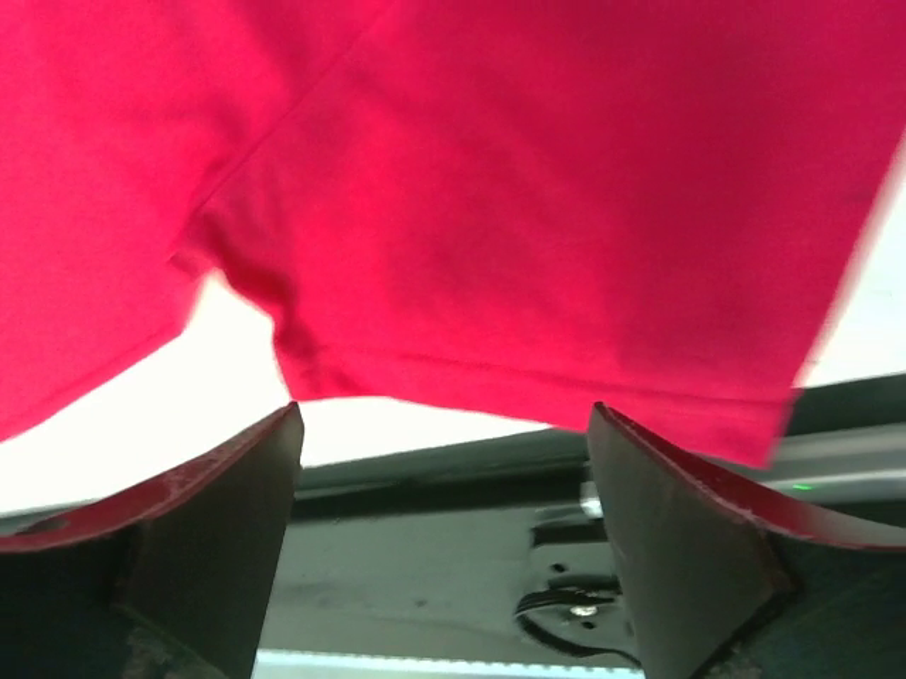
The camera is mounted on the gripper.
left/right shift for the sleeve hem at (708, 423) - right: 82 millimeters
